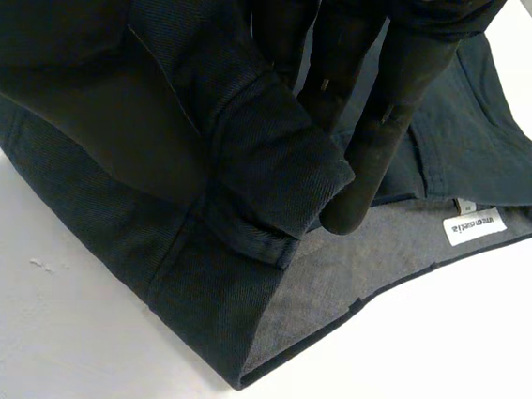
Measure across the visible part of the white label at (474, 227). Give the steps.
Real size ≈ 1.8 cm
Endpoints: (470, 213), (478, 238)
Apparent size = √((478 - 470)² + (238 - 213)²) = 26 px
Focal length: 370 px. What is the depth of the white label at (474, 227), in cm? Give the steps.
Depth = focal length × real size / apparent size = 370 × 1.8 / 26 = 25.6 cm
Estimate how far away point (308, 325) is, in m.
0.159
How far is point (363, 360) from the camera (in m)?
0.167
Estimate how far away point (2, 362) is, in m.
0.106
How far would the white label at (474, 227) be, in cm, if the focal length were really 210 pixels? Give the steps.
Depth = focal length × real size / apparent size = 210 × 1.8 / 26 = 14.5 cm
